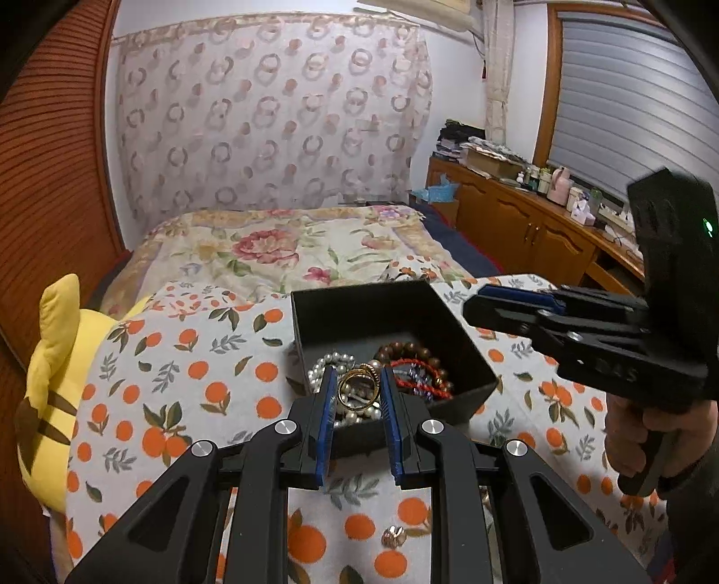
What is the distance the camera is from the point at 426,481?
6.6cm

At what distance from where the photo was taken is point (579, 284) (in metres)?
1.056

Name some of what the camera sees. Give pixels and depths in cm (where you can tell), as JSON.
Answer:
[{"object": "black box", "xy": [442, 329], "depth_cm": 23.7}, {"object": "gold ring", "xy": [359, 385]}, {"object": "pearl strand", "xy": [317, 372]}, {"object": "brown bead bracelet", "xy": [404, 351]}, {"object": "red bracelet", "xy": [417, 382]}, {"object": "yellow plush", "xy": [59, 382]}]

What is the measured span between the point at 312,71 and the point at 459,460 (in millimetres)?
2096

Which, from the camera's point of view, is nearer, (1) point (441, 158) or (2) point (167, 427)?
(2) point (167, 427)

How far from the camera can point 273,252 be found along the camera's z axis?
0.964 metres

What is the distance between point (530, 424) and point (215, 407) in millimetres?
278

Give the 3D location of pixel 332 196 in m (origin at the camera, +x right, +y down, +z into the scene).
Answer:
(-0.205, -0.833, 1.996)

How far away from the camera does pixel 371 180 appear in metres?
1.984

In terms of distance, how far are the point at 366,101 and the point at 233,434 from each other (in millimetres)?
2099

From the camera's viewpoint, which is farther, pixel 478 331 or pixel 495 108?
pixel 495 108

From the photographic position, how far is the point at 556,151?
1.339 meters

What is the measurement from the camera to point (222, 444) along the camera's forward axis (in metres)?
0.170

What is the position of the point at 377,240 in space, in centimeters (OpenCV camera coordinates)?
(7.7, -27.1, 111.6)

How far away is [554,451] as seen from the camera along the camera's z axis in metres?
0.178

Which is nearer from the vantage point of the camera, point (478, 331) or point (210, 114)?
point (478, 331)

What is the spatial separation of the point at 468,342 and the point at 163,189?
2.120 m

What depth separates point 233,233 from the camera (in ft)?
3.510
